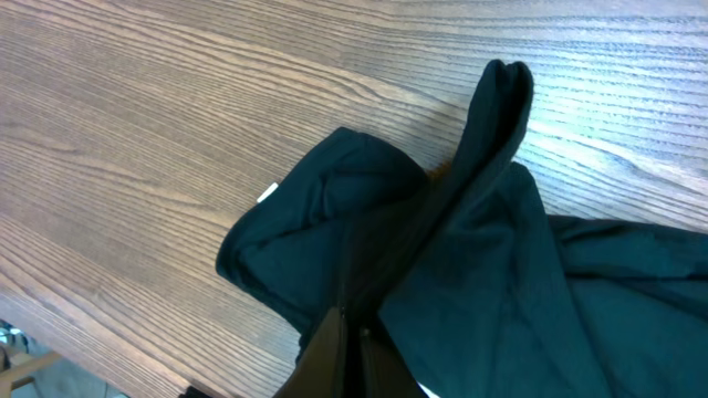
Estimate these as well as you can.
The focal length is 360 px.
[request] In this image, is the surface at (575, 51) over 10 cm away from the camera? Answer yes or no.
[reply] Yes.
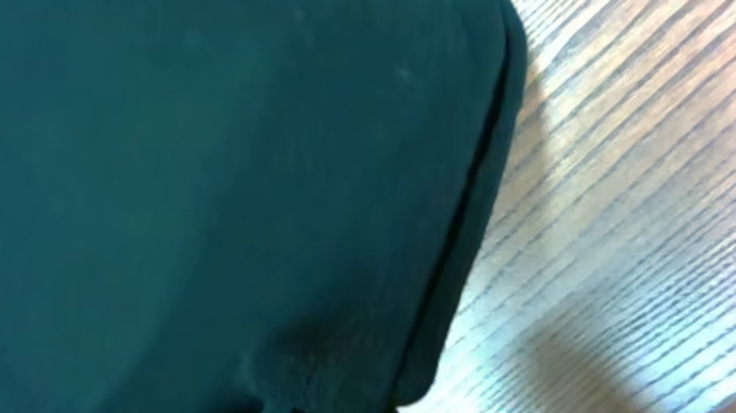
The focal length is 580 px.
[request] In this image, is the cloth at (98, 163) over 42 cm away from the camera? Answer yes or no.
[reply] No.
